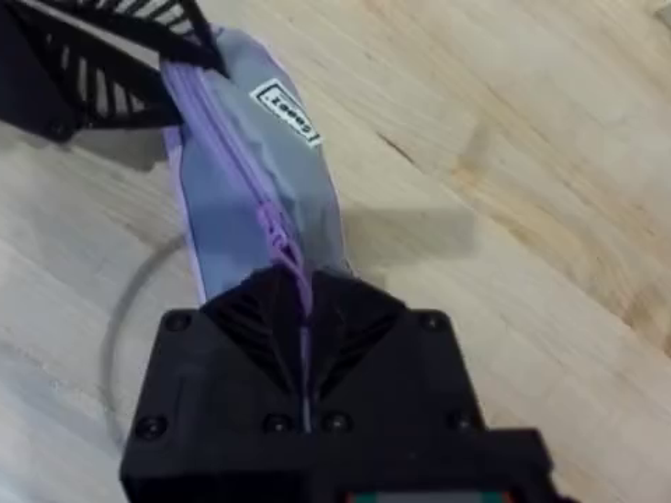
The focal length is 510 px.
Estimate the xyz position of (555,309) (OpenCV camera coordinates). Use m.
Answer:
(0.138, 0.037, 0.334)

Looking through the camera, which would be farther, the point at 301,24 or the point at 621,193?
the point at 621,193

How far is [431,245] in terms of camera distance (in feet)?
1.05

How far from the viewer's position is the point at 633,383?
0.34m

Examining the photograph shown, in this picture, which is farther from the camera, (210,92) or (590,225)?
(590,225)

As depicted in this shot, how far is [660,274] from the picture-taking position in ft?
1.13

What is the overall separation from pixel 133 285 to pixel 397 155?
176 millimetres

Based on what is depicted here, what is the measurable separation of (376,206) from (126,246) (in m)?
0.15

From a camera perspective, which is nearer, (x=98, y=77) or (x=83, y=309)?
(x=98, y=77)

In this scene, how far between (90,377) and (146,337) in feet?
0.13

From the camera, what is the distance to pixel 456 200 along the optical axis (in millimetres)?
321

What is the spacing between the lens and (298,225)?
0.692 ft

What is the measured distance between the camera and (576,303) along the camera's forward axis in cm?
33.6

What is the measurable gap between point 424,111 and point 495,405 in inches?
7.45

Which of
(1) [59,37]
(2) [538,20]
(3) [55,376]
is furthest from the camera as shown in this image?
(2) [538,20]

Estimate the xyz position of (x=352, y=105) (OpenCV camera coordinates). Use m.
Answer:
(0.010, -0.088, 0.309)

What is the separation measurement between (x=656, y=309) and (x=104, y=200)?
35.1cm

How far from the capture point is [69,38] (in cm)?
19.4

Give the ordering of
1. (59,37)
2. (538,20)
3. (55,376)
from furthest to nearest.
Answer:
(538,20) → (55,376) → (59,37)

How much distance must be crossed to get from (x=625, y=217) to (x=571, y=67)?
10.1 centimetres

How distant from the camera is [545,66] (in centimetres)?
32.8

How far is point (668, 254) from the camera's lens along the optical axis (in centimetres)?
34.5

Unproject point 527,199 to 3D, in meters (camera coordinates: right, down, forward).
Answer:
(0.119, -0.033, 0.328)
